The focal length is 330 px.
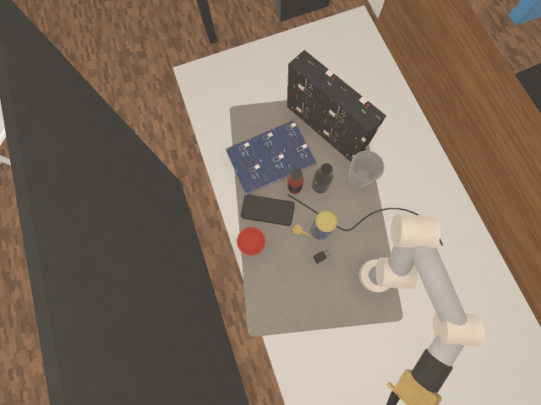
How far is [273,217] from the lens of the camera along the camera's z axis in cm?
91.6

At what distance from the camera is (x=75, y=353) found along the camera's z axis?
523 millimetres

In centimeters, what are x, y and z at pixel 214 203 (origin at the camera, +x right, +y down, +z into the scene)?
(-33.0, 0.7, 191.8)

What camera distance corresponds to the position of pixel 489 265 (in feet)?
2.867

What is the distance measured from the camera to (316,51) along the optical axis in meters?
1.062

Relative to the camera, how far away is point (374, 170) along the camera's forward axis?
90.9cm

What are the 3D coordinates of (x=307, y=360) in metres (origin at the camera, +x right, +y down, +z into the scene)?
(0.093, 0.401, 0.827)

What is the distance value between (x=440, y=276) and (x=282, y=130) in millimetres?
581

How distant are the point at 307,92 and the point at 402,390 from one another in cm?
72.4

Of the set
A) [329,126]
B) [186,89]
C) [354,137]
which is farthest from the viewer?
[186,89]

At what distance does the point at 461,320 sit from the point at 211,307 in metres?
1.192

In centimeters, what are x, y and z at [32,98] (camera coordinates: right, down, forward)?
(-48.5, -21.3, 66.6)

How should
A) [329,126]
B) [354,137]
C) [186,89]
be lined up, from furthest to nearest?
[186,89]
[329,126]
[354,137]

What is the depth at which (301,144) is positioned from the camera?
37.94 inches

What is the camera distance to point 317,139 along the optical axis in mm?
982

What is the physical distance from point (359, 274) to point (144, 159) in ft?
3.146

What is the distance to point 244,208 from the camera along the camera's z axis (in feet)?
3.034

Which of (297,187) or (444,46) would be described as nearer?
(297,187)

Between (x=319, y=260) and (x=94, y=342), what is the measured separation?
0.536m

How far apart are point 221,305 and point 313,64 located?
136.4cm

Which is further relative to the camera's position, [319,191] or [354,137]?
[319,191]

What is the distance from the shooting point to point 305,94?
0.866 meters
